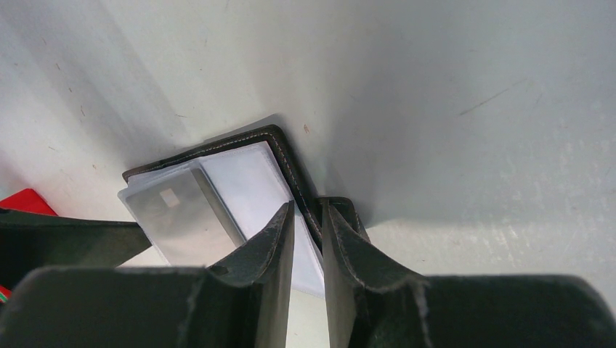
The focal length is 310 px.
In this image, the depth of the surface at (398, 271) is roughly 3 in.
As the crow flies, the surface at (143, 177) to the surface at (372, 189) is 6 in.
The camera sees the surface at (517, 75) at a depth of 3 in.
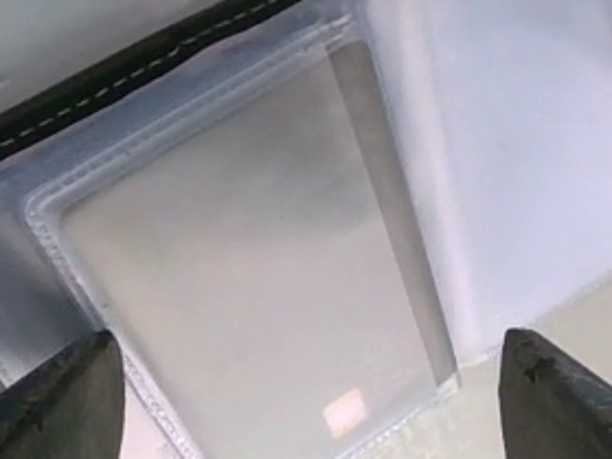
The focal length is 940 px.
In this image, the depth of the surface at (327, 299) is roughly 7 in.
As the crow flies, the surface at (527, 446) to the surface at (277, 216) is 2 in.
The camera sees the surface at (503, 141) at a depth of 7 in.
